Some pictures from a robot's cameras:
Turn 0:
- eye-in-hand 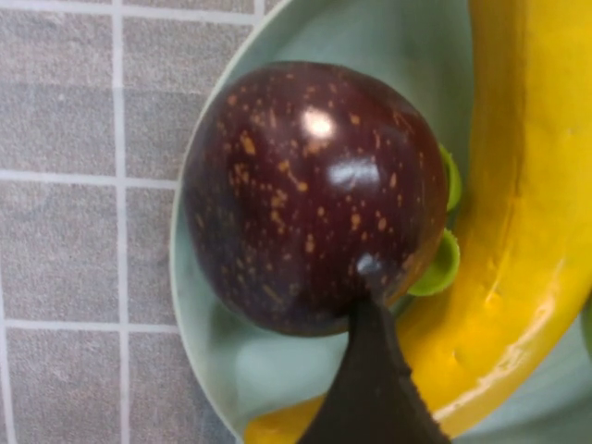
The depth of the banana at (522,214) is 13.4 cm.
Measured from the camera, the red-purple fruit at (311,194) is 11.3 cm away.
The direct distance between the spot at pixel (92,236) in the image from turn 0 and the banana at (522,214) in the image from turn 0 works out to 12.2 cm.
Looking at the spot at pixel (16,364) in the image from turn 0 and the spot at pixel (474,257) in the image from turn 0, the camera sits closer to the spot at pixel (474,257) in the image from turn 0.
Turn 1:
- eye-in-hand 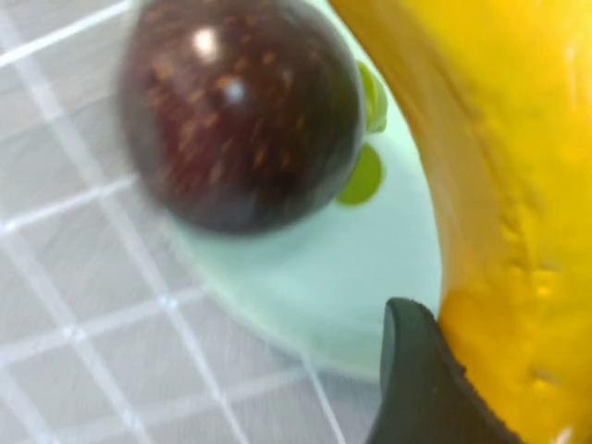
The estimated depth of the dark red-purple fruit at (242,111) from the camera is 11.5 cm.
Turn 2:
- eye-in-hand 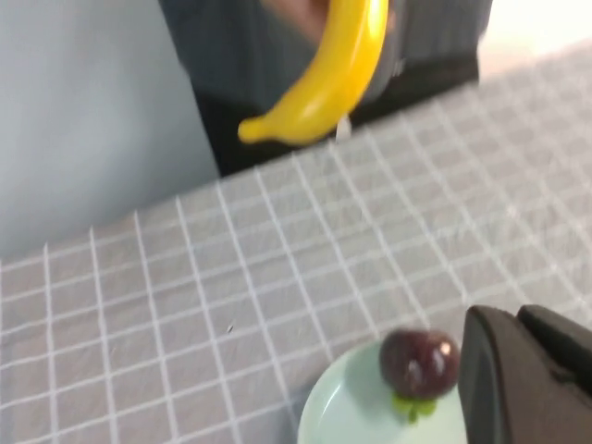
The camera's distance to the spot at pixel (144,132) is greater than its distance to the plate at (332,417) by 36.1 cm.
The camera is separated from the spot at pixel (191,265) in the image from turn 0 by 16.1 cm.
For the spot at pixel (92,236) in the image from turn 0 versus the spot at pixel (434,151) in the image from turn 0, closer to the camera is the spot at pixel (434,151) in the image from turn 0.
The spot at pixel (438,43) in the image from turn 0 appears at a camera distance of 15.3 cm.
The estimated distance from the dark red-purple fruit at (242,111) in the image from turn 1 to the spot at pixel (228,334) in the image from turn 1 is 11.6 cm.
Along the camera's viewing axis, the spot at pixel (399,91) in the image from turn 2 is 75.1 cm out.
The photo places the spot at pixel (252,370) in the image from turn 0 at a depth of 18.0 cm.
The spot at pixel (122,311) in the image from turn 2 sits 54.9 cm from the camera.
